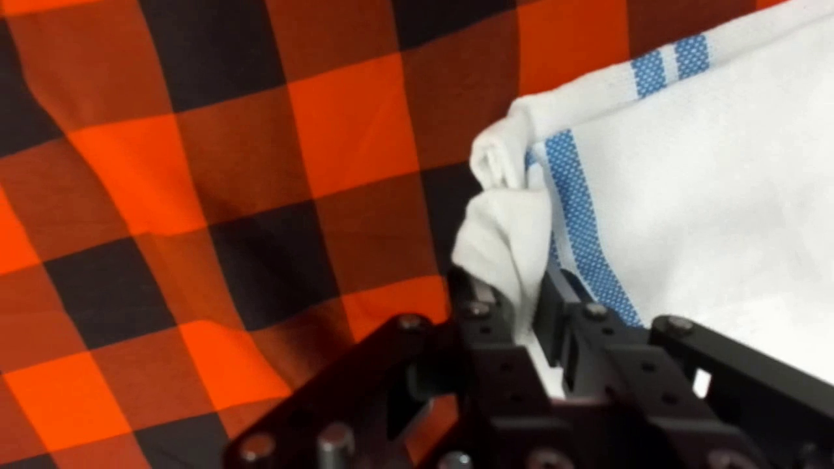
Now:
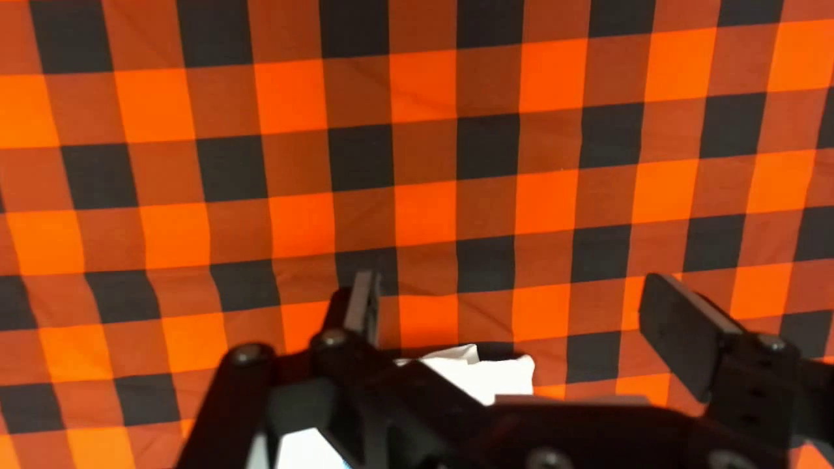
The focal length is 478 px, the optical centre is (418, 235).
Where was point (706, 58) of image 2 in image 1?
out of view
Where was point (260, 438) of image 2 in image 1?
on the gripper
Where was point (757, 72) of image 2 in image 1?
out of view
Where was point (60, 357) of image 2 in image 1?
[157, 176]
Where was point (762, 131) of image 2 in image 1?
out of view
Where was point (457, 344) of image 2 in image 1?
out of view
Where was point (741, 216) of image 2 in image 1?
out of view
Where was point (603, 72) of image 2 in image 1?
out of view
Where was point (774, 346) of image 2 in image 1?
on the gripper
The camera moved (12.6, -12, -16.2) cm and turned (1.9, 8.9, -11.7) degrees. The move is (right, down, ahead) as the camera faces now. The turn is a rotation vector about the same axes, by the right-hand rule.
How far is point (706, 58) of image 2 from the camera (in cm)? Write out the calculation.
Match in image 1: out of view, so can't triangulate
Depth ≈ 29.6 cm
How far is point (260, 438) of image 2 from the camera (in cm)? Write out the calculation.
Match in image 1: it moves with the camera, so can't triangulate
Depth ≈ 8.4 cm
